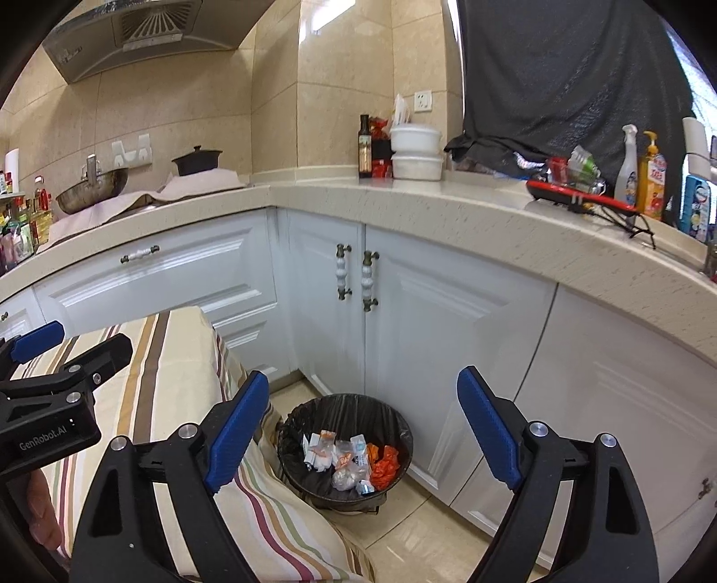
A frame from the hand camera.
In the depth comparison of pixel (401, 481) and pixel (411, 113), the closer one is pixel (401, 481).
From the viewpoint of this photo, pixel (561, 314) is 26.4 centimeters away.
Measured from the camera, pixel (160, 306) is 62.9 centimeters away.
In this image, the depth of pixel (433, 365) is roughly 46.3 centimeters.
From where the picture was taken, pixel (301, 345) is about 93.1 centimeters away.
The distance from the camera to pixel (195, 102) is 82.3 centimeters.
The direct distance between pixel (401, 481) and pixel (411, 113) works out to 133.0 centimeters.
